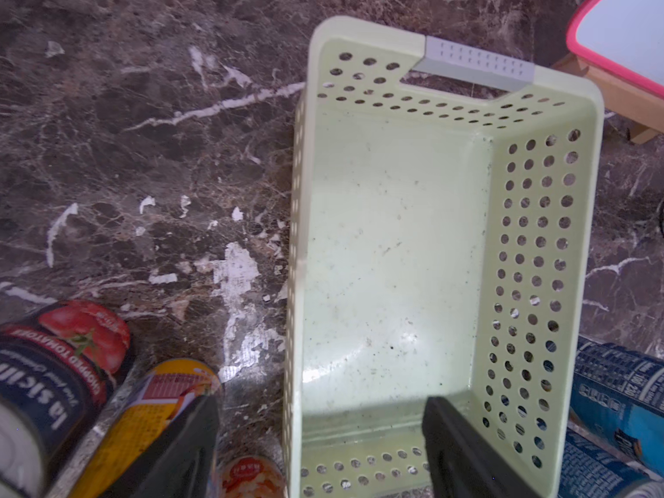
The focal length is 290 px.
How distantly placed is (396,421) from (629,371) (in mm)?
210

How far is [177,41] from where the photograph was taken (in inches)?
7.71

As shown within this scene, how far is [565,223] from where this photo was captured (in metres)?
0.23

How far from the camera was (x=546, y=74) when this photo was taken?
18.7 centimetres

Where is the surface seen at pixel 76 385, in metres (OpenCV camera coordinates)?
(-0.122, 0.061, 0.134)

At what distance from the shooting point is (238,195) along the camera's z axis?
0.22 metres

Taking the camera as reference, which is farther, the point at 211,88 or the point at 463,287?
the point at 463,287

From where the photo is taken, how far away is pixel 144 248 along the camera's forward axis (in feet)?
0.66

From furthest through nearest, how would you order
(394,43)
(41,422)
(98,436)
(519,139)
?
(519,139) > (98,436) > (394,43) > (41,422)

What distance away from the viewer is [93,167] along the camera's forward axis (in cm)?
18.7

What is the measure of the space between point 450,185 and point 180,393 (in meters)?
0.26

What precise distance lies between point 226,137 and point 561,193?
256 millimetres

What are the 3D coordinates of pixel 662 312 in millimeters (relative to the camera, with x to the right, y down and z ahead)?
(418, 75, 389)

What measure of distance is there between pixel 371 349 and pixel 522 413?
0.435 feet

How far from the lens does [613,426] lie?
10.50 inches

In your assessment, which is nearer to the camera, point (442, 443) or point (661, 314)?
point (442, 443)

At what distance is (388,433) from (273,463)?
10.5 cm

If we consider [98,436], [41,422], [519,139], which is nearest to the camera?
[41,422]

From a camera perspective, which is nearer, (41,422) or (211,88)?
(41,422)

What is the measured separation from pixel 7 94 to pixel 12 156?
3.5 cm

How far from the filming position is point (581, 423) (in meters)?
0.30

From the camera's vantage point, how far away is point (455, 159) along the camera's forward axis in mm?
270

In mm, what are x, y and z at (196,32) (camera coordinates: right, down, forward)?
(-95, -142, 199)
